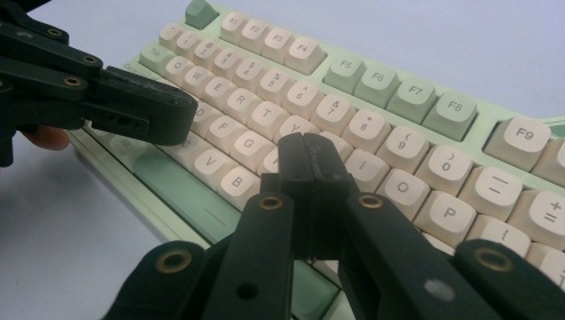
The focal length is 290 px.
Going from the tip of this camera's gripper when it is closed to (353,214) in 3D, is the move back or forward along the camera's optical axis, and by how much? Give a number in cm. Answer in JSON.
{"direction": "back", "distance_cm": 4.3}

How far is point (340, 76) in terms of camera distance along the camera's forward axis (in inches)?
6.01

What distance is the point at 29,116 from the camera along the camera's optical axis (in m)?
0.102

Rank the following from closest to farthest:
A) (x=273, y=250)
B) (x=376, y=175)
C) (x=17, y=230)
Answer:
1. (x=273, y=250)
2. (x=376, y=175)
3. (x=17, y=230)

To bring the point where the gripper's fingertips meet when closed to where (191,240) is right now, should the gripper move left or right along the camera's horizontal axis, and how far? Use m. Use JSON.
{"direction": "left", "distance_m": 0.050}

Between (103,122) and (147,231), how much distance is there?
0.068 metres

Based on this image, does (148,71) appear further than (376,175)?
Yes

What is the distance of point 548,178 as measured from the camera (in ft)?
0.375

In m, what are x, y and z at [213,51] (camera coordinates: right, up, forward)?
(-0.043, 0.068, 0.181)

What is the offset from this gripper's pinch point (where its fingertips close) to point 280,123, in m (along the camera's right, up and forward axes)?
(-0.010, 0.025, 0.036)

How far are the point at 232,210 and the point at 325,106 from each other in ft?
0.221

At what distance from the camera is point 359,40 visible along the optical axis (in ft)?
0.731

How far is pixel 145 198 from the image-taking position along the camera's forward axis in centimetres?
14.5

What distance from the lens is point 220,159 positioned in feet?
0.464

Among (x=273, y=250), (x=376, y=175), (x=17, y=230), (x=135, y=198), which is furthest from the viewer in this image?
(x=17, y=230)

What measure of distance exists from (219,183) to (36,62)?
3.36 inches

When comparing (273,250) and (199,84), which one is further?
(199,84)

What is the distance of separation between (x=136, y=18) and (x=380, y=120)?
27.5 cm

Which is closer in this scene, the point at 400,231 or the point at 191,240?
the point at 400,231

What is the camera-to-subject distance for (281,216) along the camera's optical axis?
68 mm

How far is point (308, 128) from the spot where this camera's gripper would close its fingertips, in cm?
3.7

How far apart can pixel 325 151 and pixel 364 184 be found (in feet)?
0.119

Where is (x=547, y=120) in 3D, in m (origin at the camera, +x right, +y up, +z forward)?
(0.119, 0.018, 0.129)

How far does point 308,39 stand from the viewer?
0.167 m

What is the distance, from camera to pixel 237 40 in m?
0.188

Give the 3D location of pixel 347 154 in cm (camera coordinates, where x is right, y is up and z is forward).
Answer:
(3.0, 0.3, 13.3)

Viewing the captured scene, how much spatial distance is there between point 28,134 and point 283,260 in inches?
6.05
